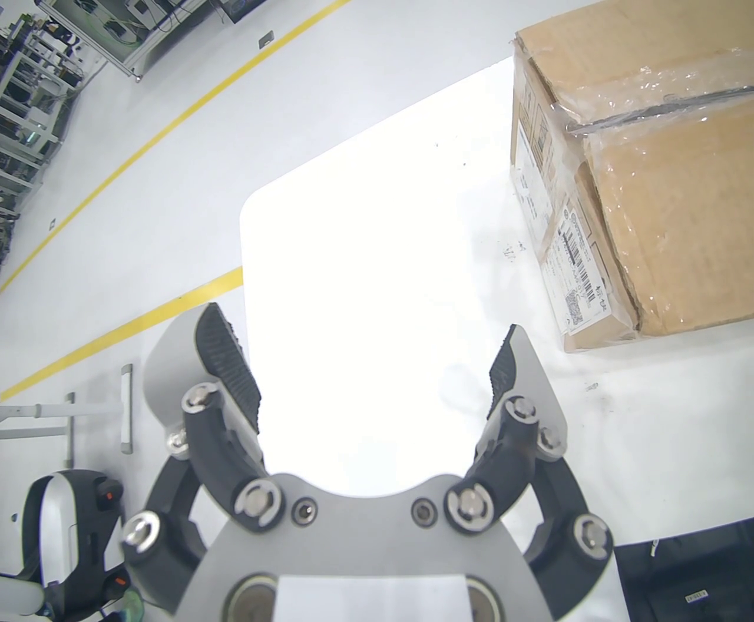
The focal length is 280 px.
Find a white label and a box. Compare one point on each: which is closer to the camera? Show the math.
White label: at (574, 284), depth ≈ 21.1 cm
Box: at (632, 136), depth ≈ 15.0 cm
Compare the depths: 15.0 < 21.1
Closer: box
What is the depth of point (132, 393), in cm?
146.9
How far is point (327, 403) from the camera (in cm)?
38.6
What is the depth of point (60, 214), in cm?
239.4
